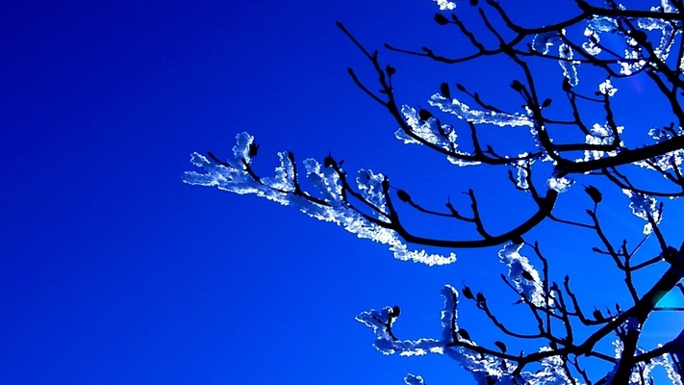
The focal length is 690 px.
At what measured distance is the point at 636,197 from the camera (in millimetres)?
3753

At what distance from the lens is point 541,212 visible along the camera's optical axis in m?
2.88

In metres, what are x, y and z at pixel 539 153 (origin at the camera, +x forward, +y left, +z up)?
(2.95, -0.87, 0.17)

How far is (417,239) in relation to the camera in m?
2.74

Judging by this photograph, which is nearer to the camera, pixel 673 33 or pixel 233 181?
pixel 233 181

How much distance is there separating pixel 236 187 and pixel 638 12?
5.29 feet

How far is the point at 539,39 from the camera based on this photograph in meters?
3.41

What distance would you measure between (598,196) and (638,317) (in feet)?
1.84

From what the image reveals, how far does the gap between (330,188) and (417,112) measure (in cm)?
64

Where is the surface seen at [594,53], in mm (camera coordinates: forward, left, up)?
(3419, -1301, 715)

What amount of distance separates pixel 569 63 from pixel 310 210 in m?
1.63

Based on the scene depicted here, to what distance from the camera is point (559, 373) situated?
3.29m

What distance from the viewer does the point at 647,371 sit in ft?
11.6

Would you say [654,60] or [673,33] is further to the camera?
[673,33]

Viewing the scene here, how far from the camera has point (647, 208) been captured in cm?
375

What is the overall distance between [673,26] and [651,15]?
1.02 m

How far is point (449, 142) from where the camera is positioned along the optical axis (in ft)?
10.2

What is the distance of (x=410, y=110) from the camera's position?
121 inches

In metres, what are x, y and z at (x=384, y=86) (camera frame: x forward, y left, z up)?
(2.79, -0.18, 0.43)

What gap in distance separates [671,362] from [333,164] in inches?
73.8
